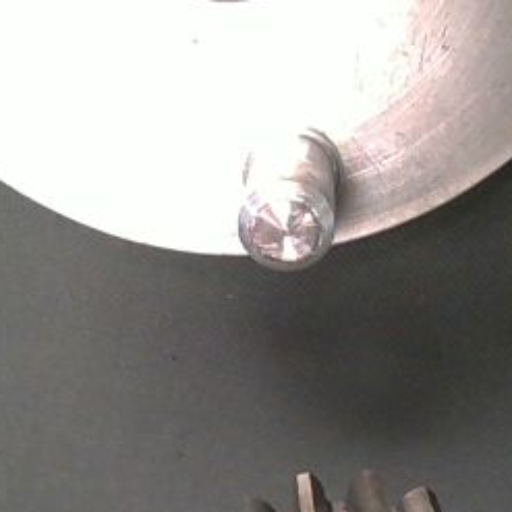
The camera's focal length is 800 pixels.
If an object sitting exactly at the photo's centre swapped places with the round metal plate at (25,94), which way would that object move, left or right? left
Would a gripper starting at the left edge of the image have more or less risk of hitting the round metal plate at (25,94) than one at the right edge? more
